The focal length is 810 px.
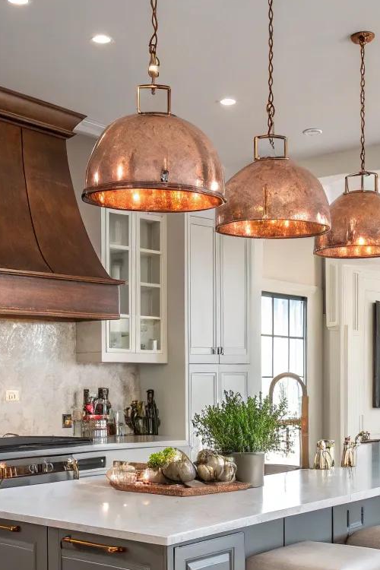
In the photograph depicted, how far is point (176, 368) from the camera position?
600 centimetres

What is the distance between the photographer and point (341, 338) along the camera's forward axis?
864cm

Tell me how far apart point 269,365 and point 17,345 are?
3.23 meters

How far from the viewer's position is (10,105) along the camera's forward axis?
4987 millimetres

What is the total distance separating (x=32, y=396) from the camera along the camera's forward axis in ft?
17.8

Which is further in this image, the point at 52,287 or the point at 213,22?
the point at 52,287

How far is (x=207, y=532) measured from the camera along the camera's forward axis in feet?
7.42

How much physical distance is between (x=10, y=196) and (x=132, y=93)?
3.12 ft

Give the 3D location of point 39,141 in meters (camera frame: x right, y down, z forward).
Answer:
(-0.92, -0.87, 5.21)

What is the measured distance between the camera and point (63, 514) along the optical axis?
2.50 meters

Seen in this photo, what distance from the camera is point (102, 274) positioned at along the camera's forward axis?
525cm

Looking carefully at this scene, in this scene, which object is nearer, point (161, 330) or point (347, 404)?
point (161, 330)

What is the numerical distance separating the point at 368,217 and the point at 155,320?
2744mm

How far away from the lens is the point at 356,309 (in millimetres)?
9058

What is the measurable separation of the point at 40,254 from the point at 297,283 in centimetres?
397

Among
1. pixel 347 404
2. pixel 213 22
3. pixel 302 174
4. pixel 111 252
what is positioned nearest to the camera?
pixel 302 174

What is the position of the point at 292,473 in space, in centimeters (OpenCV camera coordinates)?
(45, 83, 349)

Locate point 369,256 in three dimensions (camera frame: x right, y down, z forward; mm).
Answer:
(817, -126, 3682)

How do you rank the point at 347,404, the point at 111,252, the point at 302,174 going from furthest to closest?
the point at 347,404 > the point at 111,252 > the point at 302,174

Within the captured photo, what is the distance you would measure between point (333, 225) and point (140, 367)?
2912mm

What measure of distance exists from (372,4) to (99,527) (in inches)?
105

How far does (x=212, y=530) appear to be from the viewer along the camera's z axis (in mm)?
2278

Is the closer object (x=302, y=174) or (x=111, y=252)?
(x=302, y=174)
